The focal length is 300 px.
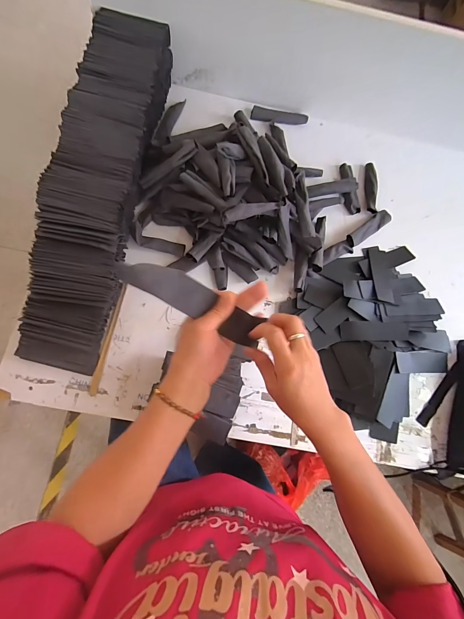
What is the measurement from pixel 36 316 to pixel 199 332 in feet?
1.403

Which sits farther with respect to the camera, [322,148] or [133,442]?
[322,148]

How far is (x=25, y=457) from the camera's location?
125.5cm

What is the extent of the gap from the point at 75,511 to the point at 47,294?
1.379 ft

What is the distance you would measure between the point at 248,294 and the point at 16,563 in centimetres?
33.8

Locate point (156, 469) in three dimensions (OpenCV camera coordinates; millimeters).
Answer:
(-85, 181, 335)

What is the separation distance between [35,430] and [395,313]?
146.3cm

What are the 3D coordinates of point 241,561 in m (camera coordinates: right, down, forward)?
(0.009, 0.227, 0.267)

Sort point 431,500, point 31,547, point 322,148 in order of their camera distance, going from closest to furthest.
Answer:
point 31,547
point 322,148
point 431,500

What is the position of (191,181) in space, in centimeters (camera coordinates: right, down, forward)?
(-8.5, -26.7, 61.9)

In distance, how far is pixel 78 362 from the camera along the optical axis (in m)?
0.609

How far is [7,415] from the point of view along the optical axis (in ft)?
4.251

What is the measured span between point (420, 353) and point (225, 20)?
0.967 meters

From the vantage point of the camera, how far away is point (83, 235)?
0.576 metres

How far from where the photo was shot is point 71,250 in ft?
1.903

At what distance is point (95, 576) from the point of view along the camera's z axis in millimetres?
255

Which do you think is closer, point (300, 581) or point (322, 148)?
point (300, 581)

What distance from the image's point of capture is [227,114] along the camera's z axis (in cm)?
80.6

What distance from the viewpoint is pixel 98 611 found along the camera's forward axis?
0.716 ft

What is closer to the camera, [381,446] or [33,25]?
[381,446]

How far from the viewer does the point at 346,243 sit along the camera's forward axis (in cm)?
73.7

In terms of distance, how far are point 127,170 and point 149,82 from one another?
219 mm

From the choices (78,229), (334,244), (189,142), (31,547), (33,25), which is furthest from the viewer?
(33,25)
